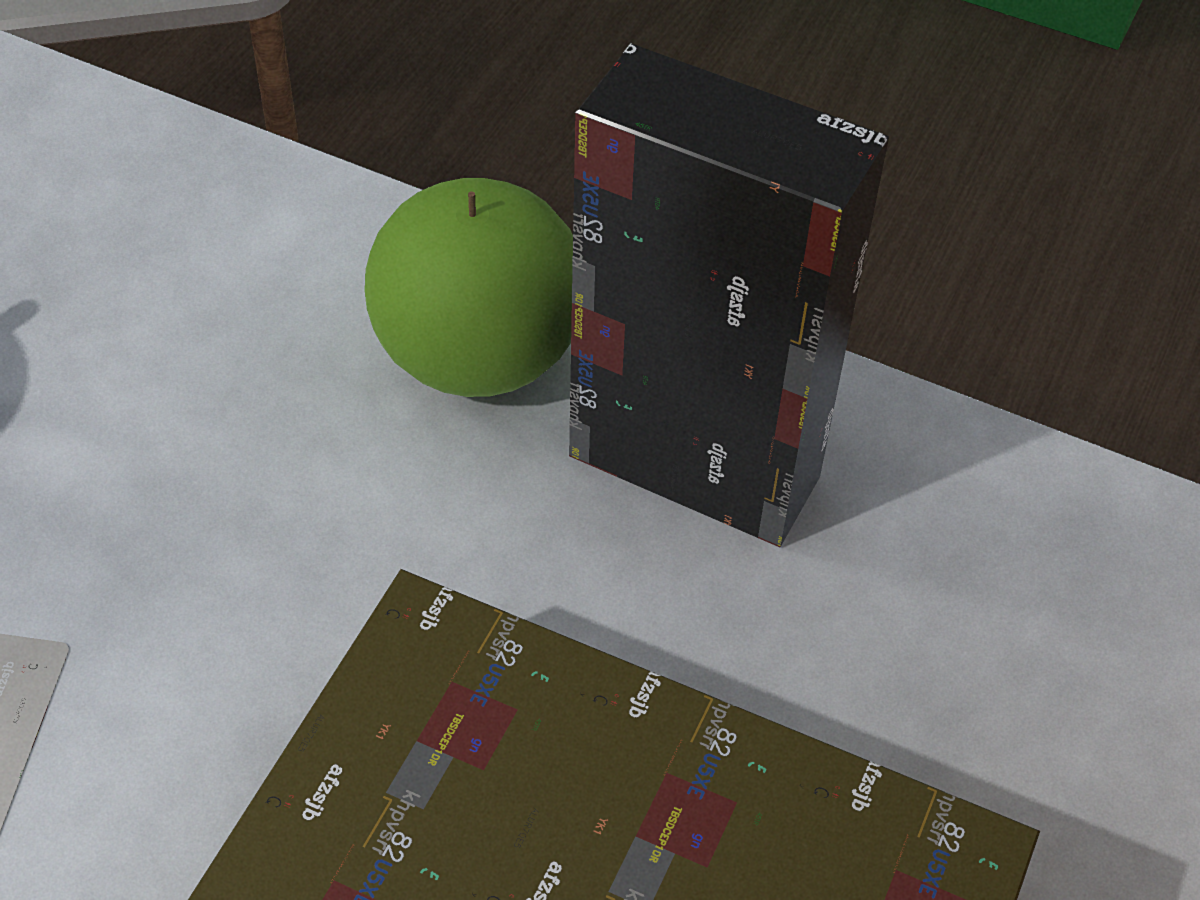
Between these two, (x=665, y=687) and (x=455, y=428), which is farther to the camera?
(x=455, y=428)

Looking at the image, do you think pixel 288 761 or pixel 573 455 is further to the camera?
pixel 573 455

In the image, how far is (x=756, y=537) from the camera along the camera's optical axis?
2.132 ft

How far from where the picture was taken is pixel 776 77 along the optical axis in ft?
7.095

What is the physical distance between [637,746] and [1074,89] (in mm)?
1807

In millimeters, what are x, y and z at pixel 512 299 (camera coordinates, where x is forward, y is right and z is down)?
(633, -31, -53)

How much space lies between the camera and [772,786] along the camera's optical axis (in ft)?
1.706

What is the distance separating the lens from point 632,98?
0.539 m

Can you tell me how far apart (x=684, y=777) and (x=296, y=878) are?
0.373 ft

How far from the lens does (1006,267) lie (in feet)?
6.490

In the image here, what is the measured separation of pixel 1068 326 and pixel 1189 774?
4.553ft

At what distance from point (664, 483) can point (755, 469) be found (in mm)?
45

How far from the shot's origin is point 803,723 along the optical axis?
23.76 inches

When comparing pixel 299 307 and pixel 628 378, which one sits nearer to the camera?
pixel 628 378

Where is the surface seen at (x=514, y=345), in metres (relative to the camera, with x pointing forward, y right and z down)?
(0.641, -0.031, -0.037)

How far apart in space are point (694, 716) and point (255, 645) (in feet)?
0.555

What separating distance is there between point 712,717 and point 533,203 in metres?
0.216

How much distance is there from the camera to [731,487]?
634mm

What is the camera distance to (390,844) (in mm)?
506

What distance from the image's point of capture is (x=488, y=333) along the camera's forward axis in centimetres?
63.5

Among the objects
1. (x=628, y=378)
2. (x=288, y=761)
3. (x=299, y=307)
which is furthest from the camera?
(x=299, y=307)

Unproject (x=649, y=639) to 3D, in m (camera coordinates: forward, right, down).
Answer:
(0.622, 0.017, 0.066)

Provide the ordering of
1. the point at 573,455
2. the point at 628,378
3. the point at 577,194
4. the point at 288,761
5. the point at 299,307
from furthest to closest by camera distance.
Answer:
the point at 299,307 → the point at 573,455 → the point at 628,378 → the point at 577,194 → the point at 288,761
